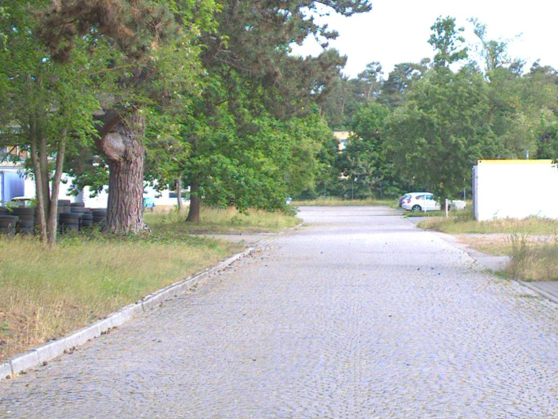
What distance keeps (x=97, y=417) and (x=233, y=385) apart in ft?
6.53

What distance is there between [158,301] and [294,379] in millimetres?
11343

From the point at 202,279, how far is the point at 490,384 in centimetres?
1894

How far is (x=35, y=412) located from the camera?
1377cm

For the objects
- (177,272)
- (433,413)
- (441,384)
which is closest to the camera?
(433,413)

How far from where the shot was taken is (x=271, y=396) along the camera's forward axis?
14.1 m

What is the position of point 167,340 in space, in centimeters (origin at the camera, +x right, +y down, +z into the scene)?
(-123, 143, 2020)

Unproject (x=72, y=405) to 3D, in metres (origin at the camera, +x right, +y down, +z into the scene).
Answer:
(-1.55, 1.47, 13.90)

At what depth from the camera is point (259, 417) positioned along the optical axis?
1274 cm

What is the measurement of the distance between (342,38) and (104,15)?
26389 mm

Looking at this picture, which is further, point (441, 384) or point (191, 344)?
point (191, 344)

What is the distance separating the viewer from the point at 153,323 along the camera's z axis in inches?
938

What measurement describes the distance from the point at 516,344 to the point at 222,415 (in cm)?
698

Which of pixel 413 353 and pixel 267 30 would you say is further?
pixel 267 30

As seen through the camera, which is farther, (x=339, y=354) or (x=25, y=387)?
(x=339, y=354)

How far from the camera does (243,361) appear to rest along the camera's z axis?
17.3 m

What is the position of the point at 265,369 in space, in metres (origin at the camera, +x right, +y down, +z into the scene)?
(-0.12, 1.43, 16.46)

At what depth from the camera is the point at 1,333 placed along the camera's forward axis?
59.7ft

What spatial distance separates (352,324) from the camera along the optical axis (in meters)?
21.8

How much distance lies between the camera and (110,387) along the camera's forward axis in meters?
15.0

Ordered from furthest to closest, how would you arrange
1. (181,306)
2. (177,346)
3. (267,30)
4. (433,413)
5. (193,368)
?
(267,30) → (181,306) → (177,346) → (193,368) → (433,413)

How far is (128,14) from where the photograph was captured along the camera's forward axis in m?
22.4

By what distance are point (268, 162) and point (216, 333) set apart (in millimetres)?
55759
